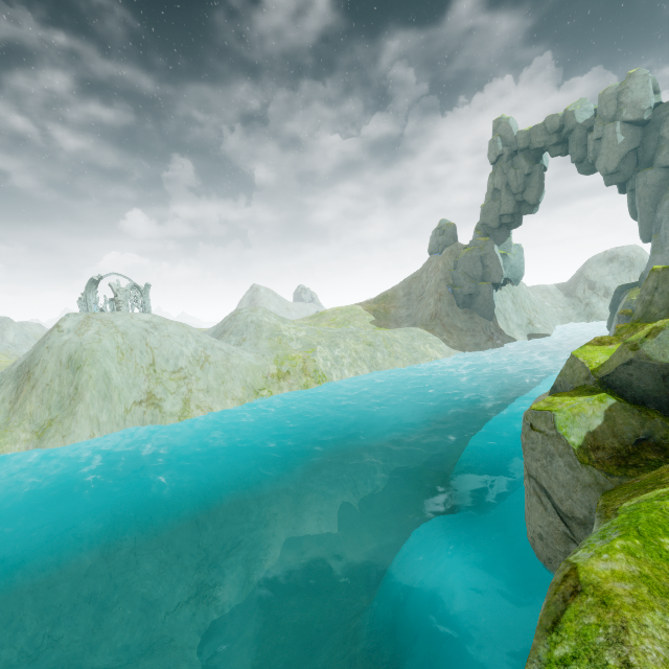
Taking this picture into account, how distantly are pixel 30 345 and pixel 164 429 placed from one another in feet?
188

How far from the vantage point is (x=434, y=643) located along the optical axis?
31.1 feet

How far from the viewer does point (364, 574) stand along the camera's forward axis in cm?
2030

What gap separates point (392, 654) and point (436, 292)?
42520mm

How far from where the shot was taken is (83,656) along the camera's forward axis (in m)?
14.5

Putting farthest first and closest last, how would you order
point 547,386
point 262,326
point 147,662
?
1. point 262,326
2. point 547,386
3. point 147,662

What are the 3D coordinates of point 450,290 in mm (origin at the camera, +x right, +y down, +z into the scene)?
(16424, -6317, 47562)

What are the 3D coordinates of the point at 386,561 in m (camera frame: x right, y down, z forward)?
(3.35, 14.71, 21.64)

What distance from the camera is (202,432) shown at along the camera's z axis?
80.2 ft

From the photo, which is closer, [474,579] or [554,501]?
[554,501]

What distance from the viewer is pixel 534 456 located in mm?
9078

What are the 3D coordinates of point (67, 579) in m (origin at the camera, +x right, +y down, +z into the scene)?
(-13.32, 12.23, 16.69)

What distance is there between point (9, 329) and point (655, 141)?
97.0 m

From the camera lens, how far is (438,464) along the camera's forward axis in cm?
2695

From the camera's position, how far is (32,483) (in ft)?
66.9

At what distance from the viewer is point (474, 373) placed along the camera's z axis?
38188 millimetres

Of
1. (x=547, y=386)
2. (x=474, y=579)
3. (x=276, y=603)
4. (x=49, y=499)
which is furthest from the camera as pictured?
(x=547, y=386)

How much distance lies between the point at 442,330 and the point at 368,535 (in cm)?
2855

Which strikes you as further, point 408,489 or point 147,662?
point 408,489

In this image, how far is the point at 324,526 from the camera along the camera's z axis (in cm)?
2058

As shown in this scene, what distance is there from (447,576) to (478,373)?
3124 centimetres

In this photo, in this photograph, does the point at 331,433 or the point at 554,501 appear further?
the point at 331,433

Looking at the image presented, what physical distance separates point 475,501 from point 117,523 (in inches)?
769
